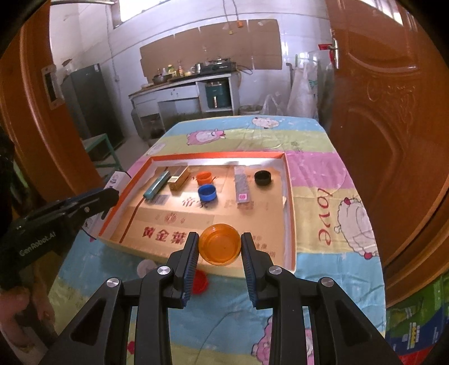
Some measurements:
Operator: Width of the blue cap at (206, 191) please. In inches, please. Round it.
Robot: Probably around 1 in.
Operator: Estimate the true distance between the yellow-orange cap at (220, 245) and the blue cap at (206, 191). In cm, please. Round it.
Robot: They're about 18 cm apart.
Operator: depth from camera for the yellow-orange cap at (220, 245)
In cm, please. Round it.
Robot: I'd estimate 12 cm.
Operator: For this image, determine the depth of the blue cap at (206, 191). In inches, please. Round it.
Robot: That's 11 in.
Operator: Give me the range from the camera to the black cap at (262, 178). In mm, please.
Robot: The camera is 296 mm from the black cap at (262, 178).
